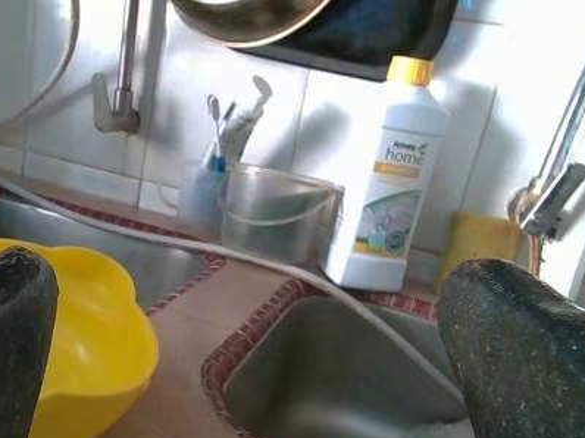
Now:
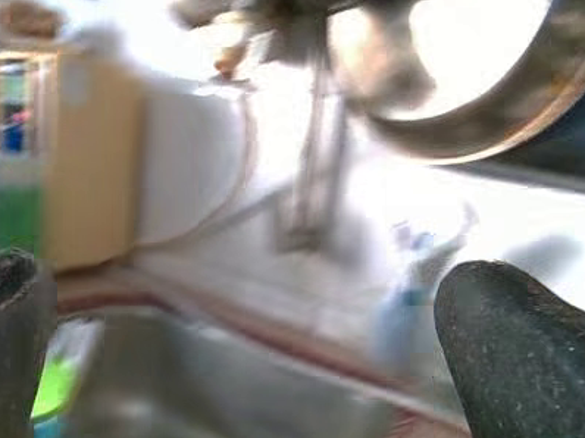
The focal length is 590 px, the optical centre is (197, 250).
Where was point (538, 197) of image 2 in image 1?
[317, 78]
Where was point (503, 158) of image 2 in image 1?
[287, 42]
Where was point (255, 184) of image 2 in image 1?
[79, 68]
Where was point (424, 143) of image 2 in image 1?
[226, 26]
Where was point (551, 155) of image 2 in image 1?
[323, 40]
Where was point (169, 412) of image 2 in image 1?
hidden
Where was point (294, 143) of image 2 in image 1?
[115, 28]
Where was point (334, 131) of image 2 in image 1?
[151, 17]
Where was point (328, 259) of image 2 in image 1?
[149, 138]
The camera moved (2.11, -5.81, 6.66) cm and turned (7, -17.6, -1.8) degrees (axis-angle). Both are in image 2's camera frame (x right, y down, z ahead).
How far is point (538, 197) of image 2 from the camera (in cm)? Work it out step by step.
Same point in image 1: (317, 78)
Lens distortion: small
Corrected for the turn = (317, 78) rotated by (-7, 17.6, 1.8) degrees = (524, 146)
Parallax in y = 146 − 197 = -51 px
Pixels from centre = 146 − 250 = -104 px
Depth = (focal length × move down − pixels from centre × move ahead) / parallax = (590 × (-5.81) − (-104) × 6.66) / (-51) = (-3427.9 − (-692.64)) / (-51) = -2735.26 / (-51) = 53.6 cm
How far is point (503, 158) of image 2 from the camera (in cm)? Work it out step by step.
Same point in image 1: (287, 42)
Lens distortion: small
Corrected for the turn = (287, 42) rotated by (-7, 17.6, 1.8) degrees = (487, 110)
Parallax in y = 110 − 158 = -48 px
Pixels from centre = 110 − 250 = -140 px
Depth = (focal length × move down − pixels from centre × move ahead) / parallax = (590 × (-5.81) − (-140) × 6.66) / (-48) = (-3427.9 − (-932.4)) / (-48) = -2495.5 / (-48) = 52.0 cm
